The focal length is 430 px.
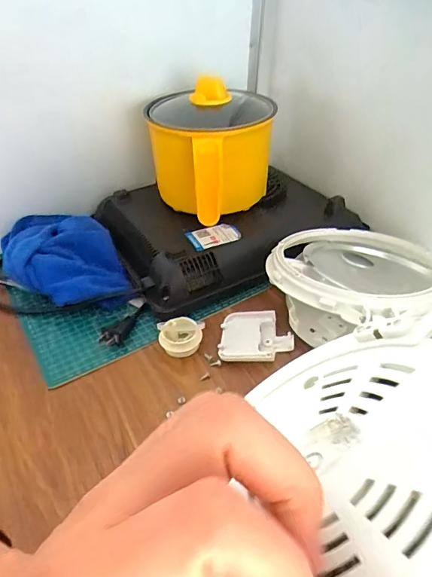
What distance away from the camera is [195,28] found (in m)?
0.51

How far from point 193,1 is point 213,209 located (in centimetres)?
22.3

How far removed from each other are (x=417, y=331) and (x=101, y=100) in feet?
1.58

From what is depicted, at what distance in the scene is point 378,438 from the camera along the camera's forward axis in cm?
16.4

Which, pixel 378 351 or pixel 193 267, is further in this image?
pixel 193 267

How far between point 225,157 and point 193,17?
15.7cm

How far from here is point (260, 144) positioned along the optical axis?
55.8 cm

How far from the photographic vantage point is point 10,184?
0.81 m

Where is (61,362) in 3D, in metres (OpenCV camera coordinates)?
(-0.176, 0.084, 0.495)

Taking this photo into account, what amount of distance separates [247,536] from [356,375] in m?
0.12

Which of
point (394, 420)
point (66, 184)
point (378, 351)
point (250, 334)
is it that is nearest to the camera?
point (394, 420)

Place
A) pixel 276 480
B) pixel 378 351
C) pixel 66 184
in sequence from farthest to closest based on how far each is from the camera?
pixel 66 184 > pixel 378 351 > pixel 276 480

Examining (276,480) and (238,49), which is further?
(238,49)

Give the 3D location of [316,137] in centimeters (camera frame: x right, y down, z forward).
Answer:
(15.4, -23.1, 66.5)

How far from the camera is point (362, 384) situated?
197 millimetres

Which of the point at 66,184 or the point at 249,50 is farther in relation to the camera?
the point at 66,184

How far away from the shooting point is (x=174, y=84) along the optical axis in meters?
0.59

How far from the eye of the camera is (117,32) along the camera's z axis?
0.40 metres

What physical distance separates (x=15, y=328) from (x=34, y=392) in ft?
0.38

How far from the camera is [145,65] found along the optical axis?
1.663ft

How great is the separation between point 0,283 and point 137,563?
57.4cm

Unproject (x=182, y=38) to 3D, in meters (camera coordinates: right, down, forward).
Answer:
(-0.039, -0.292, 0.508)

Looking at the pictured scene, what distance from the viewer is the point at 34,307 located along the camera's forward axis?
559 mm
